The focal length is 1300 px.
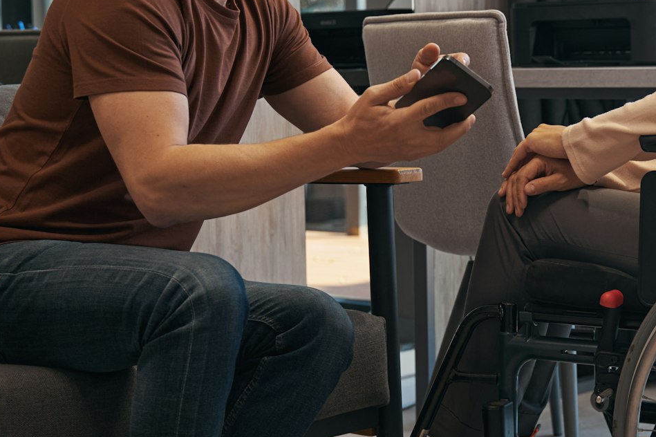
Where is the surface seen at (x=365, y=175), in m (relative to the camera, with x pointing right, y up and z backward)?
(0.06, 0.07, -2.08)

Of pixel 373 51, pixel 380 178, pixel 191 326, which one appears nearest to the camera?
pixel 191 326

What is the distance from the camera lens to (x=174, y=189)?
65.7 inches

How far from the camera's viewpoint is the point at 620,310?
66.5 inches

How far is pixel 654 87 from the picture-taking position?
9.15 feet

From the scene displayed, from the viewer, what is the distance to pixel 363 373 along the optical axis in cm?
199

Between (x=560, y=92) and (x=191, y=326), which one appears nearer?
(x=191, y=326)

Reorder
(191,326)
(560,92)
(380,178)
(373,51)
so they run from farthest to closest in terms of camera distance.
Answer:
(560,92) → (373,51) → (380,178) → (191,326)

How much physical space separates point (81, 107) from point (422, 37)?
0.77 m

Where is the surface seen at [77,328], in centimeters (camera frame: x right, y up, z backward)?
(-31, -14, -168)

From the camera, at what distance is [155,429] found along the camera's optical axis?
1609 mm

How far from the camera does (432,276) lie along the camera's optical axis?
3.49 m

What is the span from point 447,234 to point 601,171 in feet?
2.41

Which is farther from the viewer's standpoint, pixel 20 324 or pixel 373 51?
pixel 373 51

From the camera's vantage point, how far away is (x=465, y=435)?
1832 mm

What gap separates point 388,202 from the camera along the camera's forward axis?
2.12m

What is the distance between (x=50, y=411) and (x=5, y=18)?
1.13 metres

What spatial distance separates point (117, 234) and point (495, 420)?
0.57 m

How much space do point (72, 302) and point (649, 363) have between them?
72cm

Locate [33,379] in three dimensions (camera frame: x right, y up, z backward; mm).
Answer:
(-364, -200, -1669)

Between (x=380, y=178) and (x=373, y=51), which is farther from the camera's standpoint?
(x=373, y=51)

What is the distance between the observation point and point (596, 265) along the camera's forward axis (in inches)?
68.6

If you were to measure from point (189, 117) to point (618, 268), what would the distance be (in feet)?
2.09
